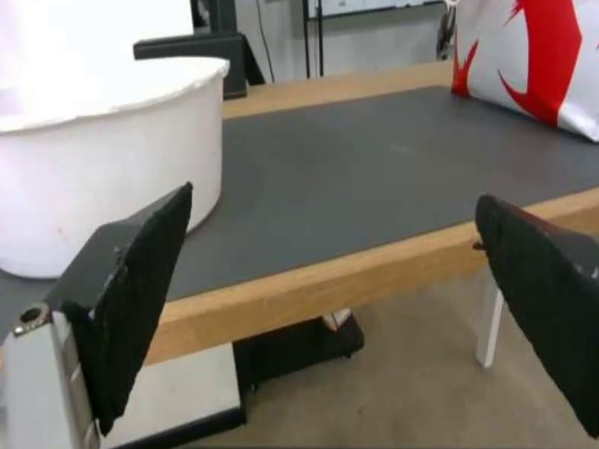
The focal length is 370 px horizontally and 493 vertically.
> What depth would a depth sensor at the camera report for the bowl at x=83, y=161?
228 mm.
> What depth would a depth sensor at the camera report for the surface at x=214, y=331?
245 mm.
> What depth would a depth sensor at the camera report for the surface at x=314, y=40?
2986 mm.
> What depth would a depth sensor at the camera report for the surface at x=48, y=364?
66 mm.
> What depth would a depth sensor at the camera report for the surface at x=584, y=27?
372 mm.
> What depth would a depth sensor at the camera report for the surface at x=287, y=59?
3071 mm.
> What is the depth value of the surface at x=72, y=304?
77 mm.
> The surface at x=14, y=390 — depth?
63 mm.
